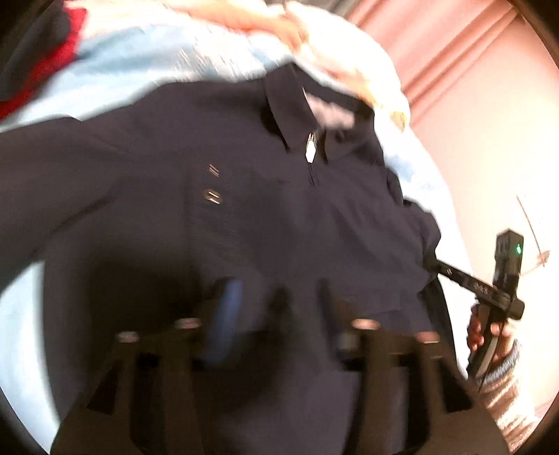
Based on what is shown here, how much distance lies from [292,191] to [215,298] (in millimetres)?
132

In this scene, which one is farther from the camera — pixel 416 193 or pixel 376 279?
pixel 416 193

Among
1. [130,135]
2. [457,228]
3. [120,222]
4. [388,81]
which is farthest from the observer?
[457,228]

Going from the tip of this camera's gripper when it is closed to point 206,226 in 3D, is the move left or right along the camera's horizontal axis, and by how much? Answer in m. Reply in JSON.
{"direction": "left", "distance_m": 0.048}

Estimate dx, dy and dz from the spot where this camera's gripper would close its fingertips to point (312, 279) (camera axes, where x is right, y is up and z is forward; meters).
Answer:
(0.026, -0.004, 0.035)

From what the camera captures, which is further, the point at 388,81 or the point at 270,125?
the point at 388,81

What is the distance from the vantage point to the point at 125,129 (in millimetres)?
134

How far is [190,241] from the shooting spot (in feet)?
0.410

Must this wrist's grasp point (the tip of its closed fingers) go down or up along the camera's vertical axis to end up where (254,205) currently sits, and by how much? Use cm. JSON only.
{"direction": "up", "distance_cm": 5.4}

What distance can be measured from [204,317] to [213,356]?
0.063 ft

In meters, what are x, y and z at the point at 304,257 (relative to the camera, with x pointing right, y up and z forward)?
(0.020, -0.022, 0.170)

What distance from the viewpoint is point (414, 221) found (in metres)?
0.311

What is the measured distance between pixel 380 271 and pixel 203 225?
18.7cm

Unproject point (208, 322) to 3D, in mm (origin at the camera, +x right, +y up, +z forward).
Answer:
(-27, -35, 72)

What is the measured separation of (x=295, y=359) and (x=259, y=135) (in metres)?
0.203

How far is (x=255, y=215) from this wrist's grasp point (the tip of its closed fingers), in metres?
0.059

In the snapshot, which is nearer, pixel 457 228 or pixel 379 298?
pixel 379 298

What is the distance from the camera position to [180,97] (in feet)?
0.561

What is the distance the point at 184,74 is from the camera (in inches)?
8.00

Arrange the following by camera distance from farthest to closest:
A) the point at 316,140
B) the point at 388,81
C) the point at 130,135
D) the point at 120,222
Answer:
the point at 388,81, the point at 316,140, the point at 130,135, the point at 120,222

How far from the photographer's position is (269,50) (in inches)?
8.79

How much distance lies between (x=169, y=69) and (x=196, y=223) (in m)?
0.229

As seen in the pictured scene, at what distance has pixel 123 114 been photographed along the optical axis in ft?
0.464

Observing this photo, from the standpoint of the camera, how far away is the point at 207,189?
150 mm

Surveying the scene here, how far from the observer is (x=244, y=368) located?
104 mm

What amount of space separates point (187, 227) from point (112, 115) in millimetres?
149

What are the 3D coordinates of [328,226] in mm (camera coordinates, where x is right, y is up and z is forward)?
(46, 3, 201)
